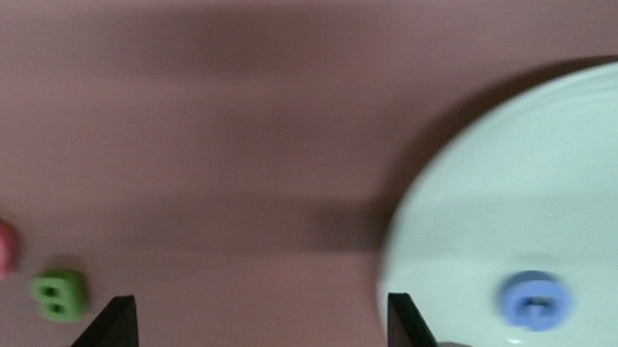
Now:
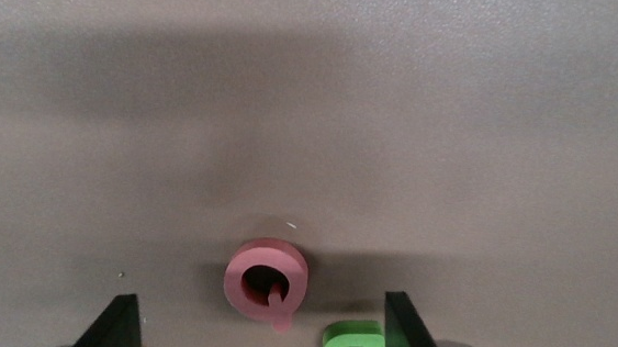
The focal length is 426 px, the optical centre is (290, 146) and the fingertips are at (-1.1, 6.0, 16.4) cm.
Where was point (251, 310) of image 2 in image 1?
out of view
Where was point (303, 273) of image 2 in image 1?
[0, 240]
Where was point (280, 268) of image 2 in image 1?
out of view
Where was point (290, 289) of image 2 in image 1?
out of view
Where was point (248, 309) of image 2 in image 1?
out of view
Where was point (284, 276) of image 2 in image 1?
out of view
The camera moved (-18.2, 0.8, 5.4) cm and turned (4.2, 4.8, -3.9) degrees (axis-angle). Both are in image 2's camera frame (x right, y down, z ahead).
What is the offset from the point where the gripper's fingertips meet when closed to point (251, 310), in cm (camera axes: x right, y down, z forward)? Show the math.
Same point in image 1: out of view, so can't triangulate
Depth ≈ 16.4 cm
Right of the camera = (x − centre x) × depth / focal length = (251 − 290) × 16.4 / 426 = -1.5 cm
Down from the camera = (y − centre y) × depth / focal length = (310 − 146) × 16.4 / 426 = 6.3 cm
From the fingertips = (right, down, depth) − fingertips = (-1.5, 6.3, 16.4) − (-1.1, 6.0, 16.4) = (-0.4, 0.3, 0.0) cm
Is that point where the fingertips would close? yes
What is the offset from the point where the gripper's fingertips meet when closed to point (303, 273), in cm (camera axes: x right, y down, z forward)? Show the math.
Same point in image 1: (0, 240)
Lens distortion: small
Corrected for the turn = (0, 240) rotated by (-4.2, -4.8, 3.9) degrees = (-69, 258)
Parallax in x = -69 − 303 = -372 px
Pixels from centre = -69 − 290 = -359 px
Depth = (focal length × move right − pixels from centre × move ahead) / parallax = (426 × (-18.2) − (-359) × 5.4) / (-372) = (-7753.2 − (-1938.6)) / (-372) = -5814.6 / (-372) = 15.6 cm
Right of the camera = (x − centre x) × depth / focal length = (303 − 290) × 15.6 / 426 = 0.5 cm
Down from the camera = (y − centre y) × depth / focal length = (273 − 146) × 15.6 / 426 = 4.7 cm
From the fingertips = (right, down, depth) − fingertips = (0.5, 4.7, 15.6) − (-1.1, 6.0, 16.4) = (1.6, -1.3, -0.8) cm
Is that point where the fingertips would close? maybe
